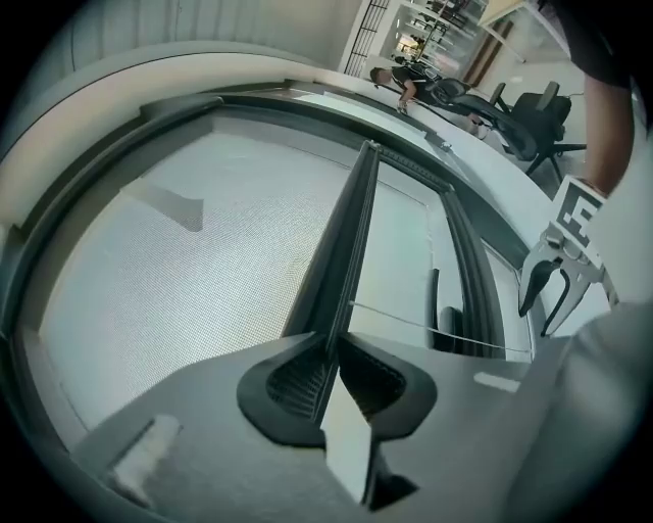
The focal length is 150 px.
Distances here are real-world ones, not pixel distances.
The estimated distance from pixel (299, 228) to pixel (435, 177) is 16 inches.
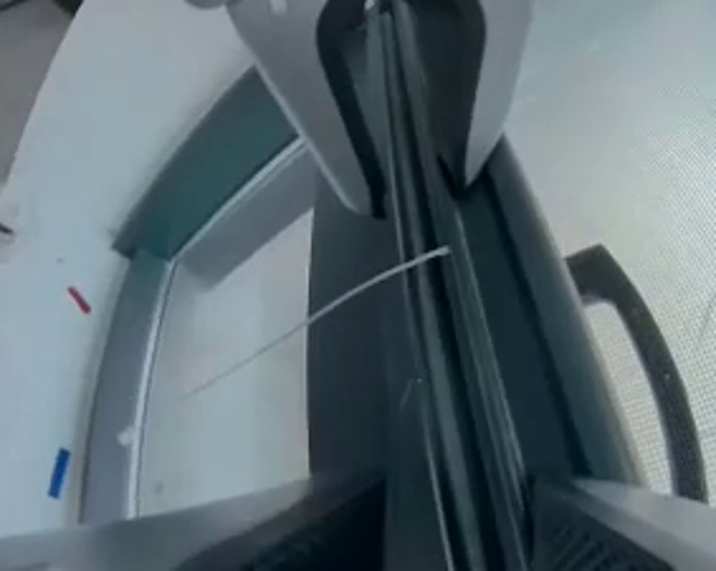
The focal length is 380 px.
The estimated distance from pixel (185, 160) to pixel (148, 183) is 5 inches.
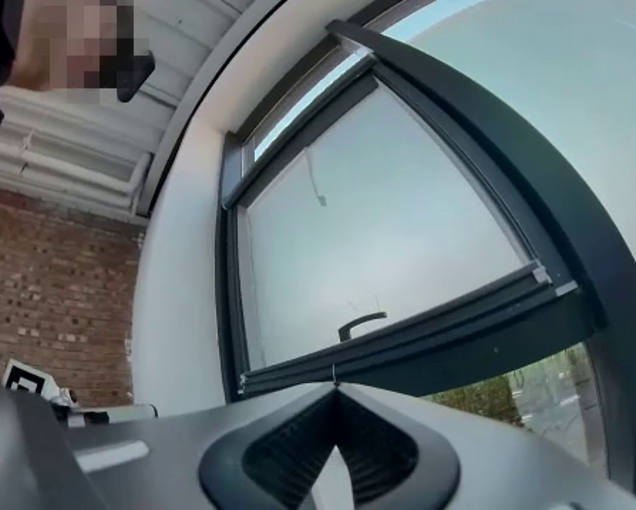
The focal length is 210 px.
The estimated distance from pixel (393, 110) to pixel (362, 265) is 19 inches.
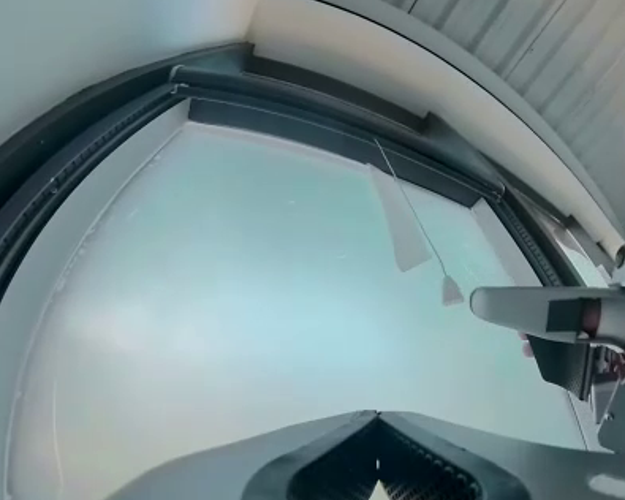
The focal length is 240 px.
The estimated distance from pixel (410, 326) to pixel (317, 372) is 5 inches.
